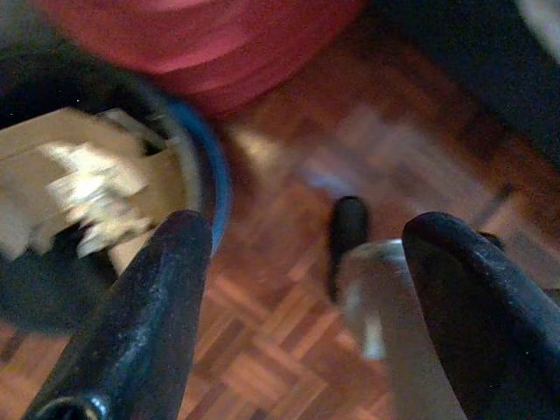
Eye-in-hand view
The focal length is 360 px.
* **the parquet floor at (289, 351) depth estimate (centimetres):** 68
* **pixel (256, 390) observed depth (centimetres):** 69
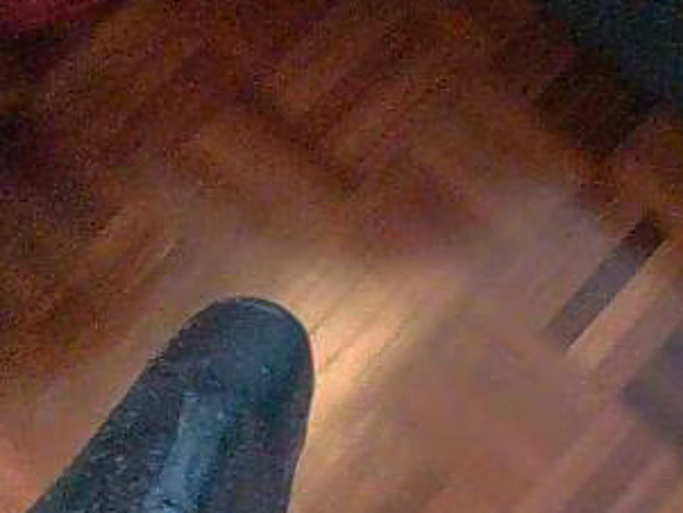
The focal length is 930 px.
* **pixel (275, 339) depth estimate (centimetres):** 9
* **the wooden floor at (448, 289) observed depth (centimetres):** 70
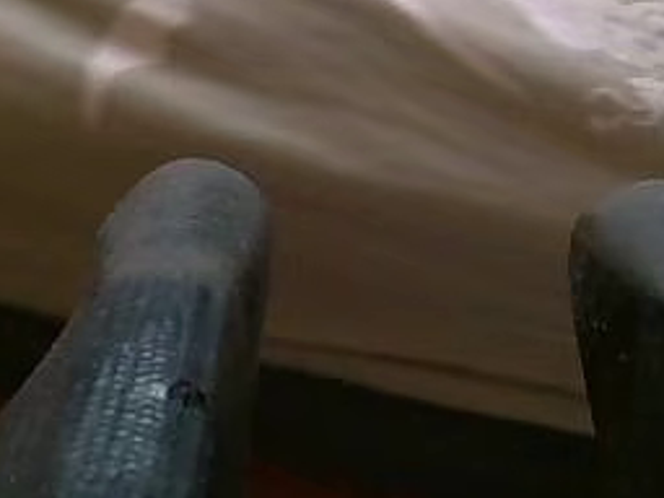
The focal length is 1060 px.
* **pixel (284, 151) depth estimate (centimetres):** 32
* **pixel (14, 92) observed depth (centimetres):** 33
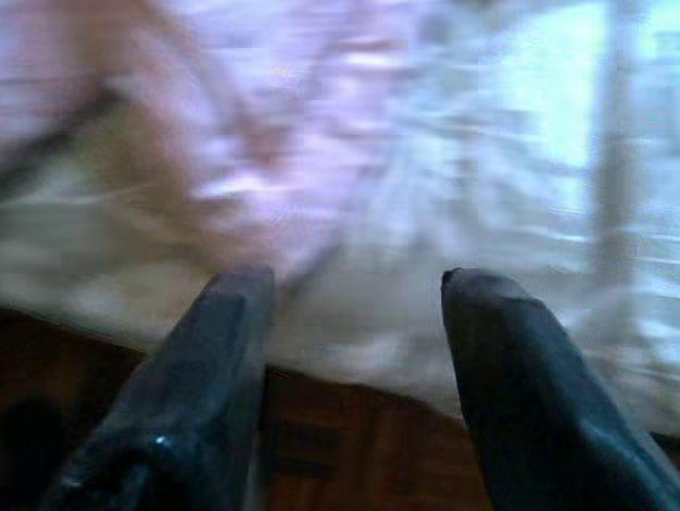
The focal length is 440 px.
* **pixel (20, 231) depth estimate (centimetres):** 23
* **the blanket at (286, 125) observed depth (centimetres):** 22
